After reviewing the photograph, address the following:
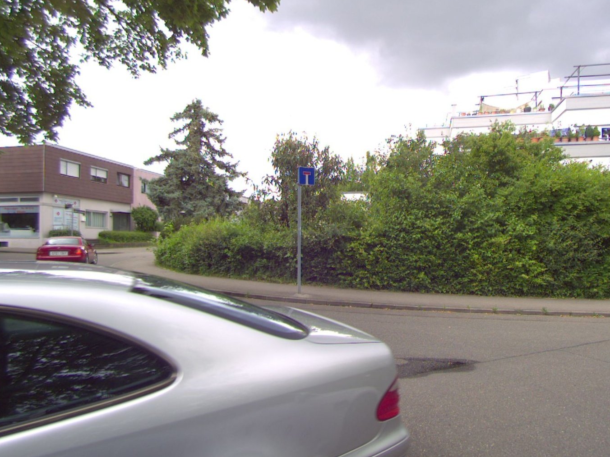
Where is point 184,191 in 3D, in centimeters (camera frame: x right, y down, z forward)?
(-599, -179, 2261)

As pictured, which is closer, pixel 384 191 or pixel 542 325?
pixel 542 325

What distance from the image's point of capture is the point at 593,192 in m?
11.1

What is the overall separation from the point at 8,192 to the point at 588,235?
35607mm

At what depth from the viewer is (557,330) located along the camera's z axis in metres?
7.16

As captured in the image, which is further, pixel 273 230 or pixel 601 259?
pixel 273 230

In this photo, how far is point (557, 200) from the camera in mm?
11048

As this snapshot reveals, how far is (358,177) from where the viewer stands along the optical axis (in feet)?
161

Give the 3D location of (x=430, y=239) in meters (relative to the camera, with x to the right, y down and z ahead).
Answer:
(3.17, 0.25, 11.08)

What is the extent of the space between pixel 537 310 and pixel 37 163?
32.9 metres

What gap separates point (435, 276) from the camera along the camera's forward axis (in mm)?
11216

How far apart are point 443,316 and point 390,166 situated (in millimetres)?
6587

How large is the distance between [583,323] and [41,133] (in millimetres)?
12932

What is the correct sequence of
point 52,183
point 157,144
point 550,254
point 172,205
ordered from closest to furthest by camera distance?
1. point 550,254
2. point 172,205
3. point 157,144
4. point 52,183

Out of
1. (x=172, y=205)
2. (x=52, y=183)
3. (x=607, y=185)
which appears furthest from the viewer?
(x=52, y=183)

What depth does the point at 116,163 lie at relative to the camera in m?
38.8

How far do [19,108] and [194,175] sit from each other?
1175 centimetres

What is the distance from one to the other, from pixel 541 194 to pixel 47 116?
12299mm

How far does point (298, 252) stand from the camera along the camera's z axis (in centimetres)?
1255

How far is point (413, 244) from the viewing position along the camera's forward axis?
11315 millimetres

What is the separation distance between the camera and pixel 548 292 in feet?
35.8

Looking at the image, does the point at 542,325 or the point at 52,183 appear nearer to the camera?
the point at 542,325

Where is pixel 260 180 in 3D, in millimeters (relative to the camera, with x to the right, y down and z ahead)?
(-1586, -1657, 16035)
